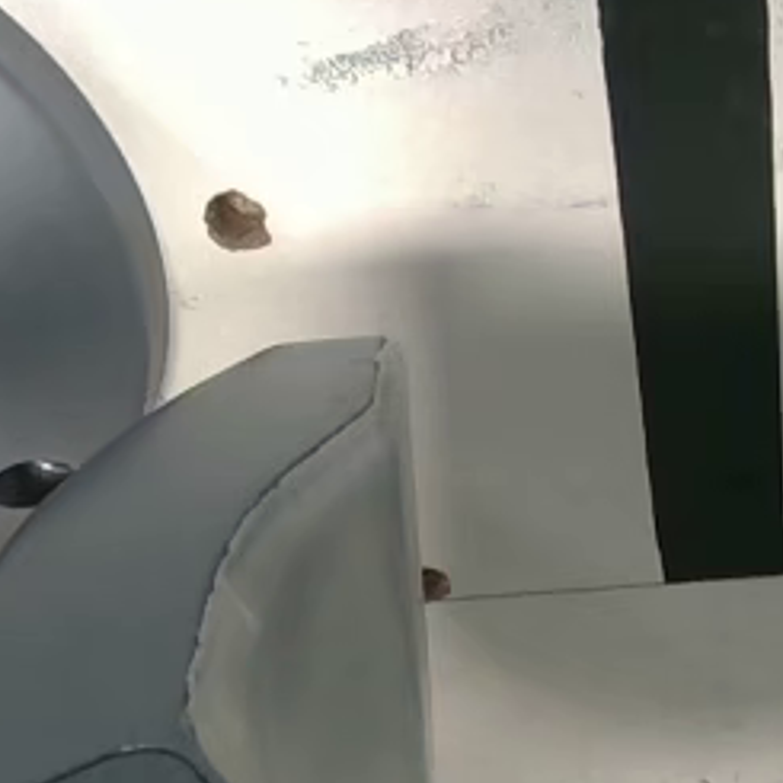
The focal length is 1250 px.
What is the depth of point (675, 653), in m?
0.215
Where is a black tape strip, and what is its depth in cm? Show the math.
Pixel: (695, 177)
Endpoints: (614, 140), (770, 134)
Apparent span = sqrt((770 - 614)^2 + (140 - 134)^2) = 156 px
True span ≈ 2.0 cm
Distance from the camera = focal length * true span / apparent span = 1250 * 2.0 / 156 = 16.0 cm
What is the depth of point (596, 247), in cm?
17.2
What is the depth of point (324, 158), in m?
0.168
